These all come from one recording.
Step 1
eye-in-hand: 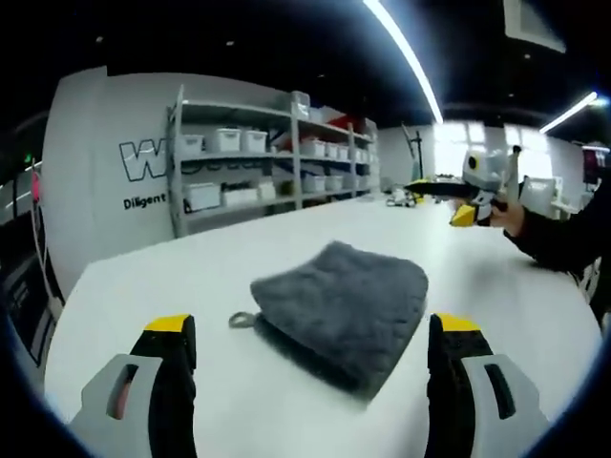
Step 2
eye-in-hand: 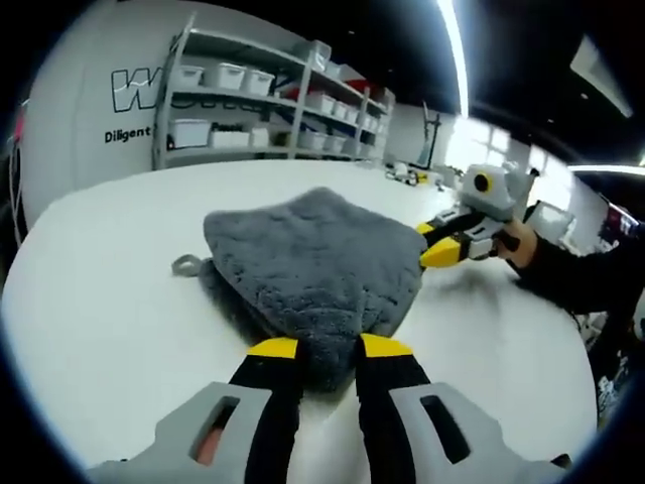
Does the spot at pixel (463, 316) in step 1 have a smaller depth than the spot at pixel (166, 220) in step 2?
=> Yes.
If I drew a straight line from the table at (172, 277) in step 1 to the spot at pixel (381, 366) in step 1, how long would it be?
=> 41.4 centimetres.
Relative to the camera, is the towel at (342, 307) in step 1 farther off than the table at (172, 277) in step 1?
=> No.
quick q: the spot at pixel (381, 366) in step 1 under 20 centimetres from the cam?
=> Yes.
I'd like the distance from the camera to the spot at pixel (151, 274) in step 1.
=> 35.9 centimetres.
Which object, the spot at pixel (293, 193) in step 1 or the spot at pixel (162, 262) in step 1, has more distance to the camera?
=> The spot at pixel (293, 193) in step 1.
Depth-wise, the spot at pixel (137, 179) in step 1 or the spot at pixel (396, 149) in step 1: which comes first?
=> The spot at pixel (137, 179) in step 1.
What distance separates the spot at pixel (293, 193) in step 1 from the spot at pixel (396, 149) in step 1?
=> 406.8 centimetres.
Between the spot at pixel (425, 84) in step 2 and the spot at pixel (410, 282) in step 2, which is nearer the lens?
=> The spot at pixel (410, 282) in step 2.
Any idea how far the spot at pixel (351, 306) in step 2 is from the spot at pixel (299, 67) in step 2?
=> 278.5 centimetres.
